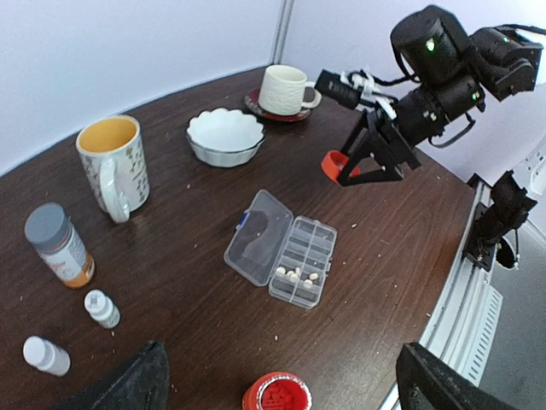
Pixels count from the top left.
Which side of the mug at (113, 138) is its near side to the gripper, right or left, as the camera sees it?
right

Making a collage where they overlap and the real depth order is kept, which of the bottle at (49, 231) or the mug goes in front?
the bottle

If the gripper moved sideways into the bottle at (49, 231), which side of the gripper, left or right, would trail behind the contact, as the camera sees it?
right

